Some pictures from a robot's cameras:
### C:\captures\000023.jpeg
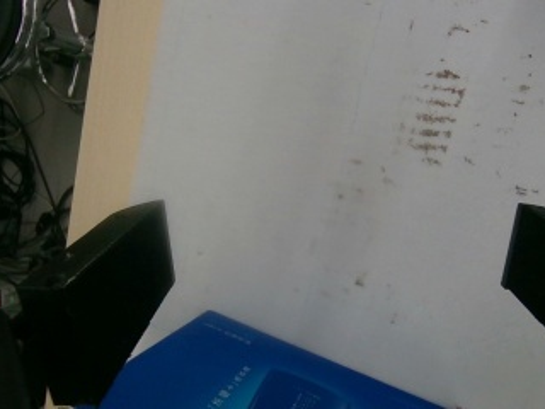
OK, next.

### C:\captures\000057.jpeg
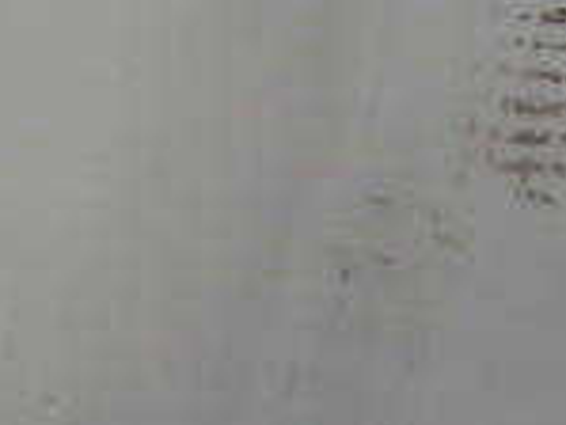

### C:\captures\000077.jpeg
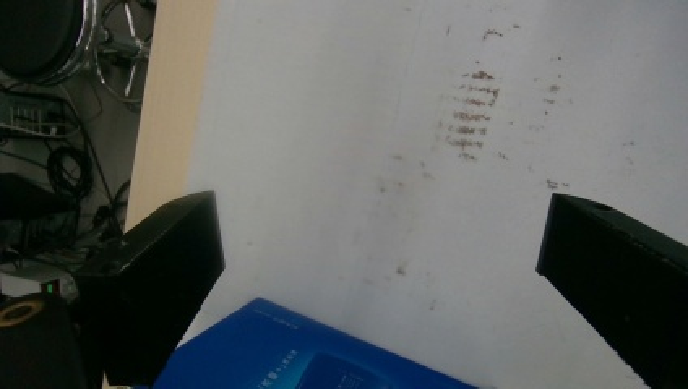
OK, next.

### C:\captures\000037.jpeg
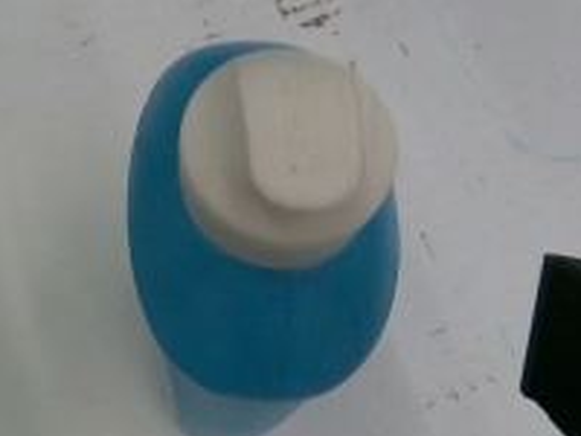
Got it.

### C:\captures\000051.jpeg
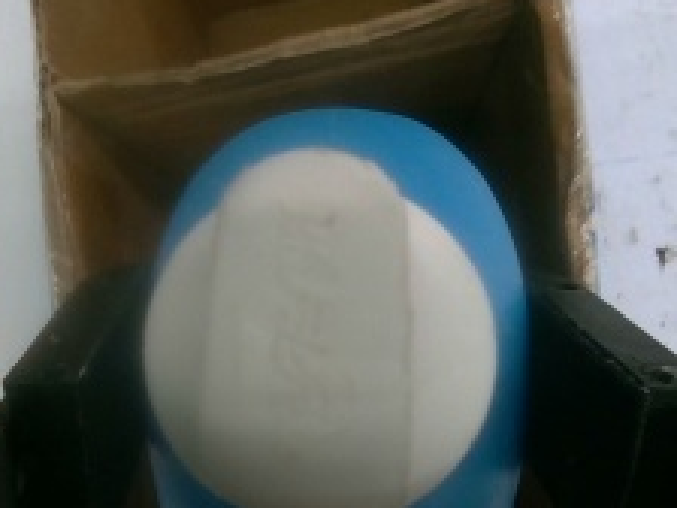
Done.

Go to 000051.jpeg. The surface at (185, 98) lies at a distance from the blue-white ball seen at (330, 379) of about 8.8 cm.
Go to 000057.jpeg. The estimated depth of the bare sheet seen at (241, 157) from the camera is 34.5 cm.
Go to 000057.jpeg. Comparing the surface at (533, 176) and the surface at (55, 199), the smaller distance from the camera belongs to the surface at (533, 176).
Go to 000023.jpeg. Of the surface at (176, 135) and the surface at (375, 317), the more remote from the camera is the surface at (176, 135).
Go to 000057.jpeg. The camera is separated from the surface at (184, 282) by 35.1 cm.
